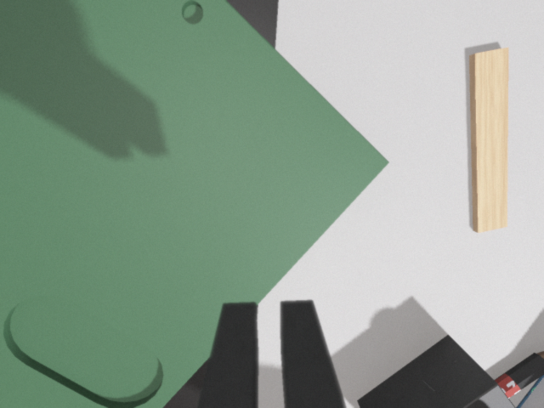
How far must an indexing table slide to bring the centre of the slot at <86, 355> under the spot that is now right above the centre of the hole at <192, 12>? 16.0 centimetres.
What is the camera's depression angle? 75°.
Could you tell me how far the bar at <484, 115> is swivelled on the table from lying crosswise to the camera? 79°.
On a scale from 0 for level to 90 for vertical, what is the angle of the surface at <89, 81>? 0°.
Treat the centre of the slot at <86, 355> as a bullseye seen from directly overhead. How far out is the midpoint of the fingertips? 9.9 centimetres.
